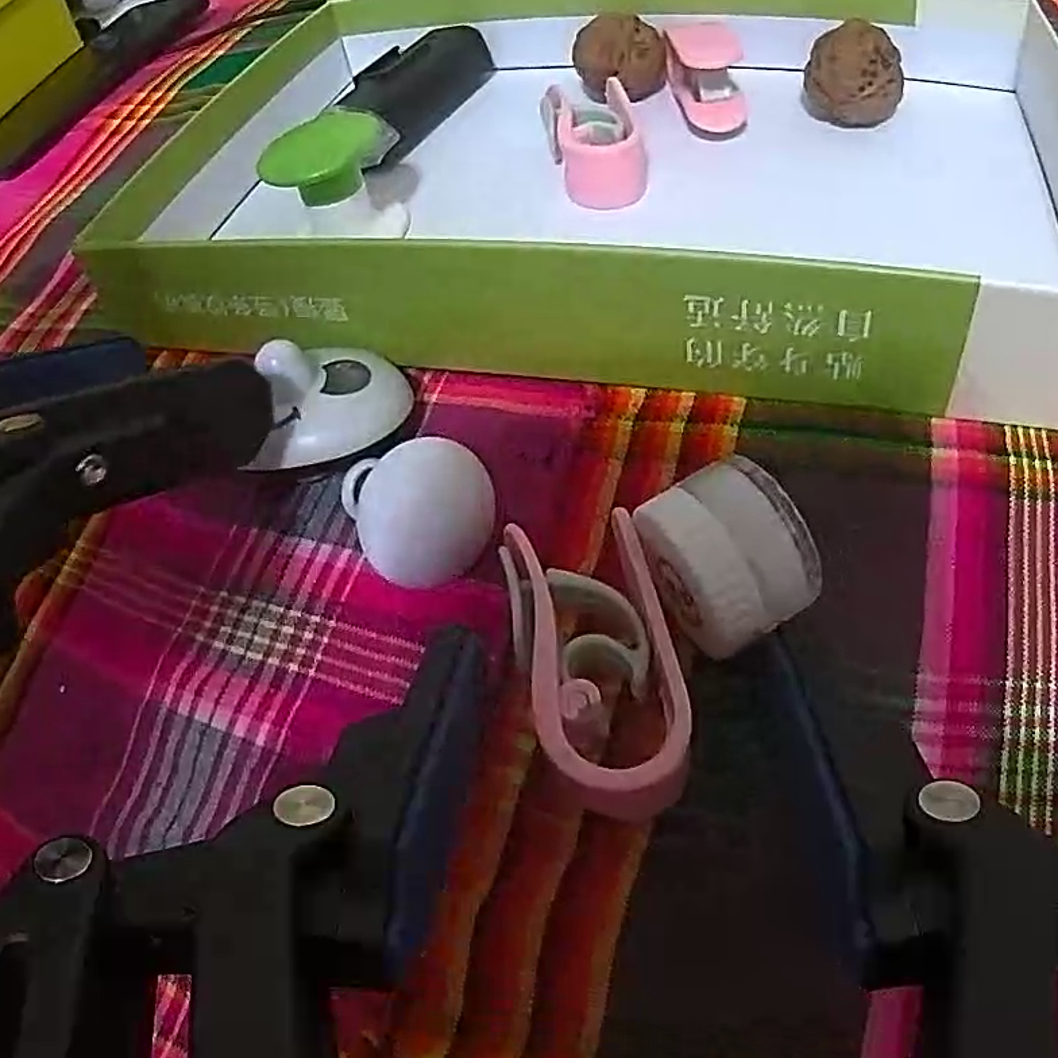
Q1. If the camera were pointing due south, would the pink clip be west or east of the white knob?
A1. West.

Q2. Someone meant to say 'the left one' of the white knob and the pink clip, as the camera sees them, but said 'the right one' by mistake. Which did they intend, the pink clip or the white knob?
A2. The white knob.

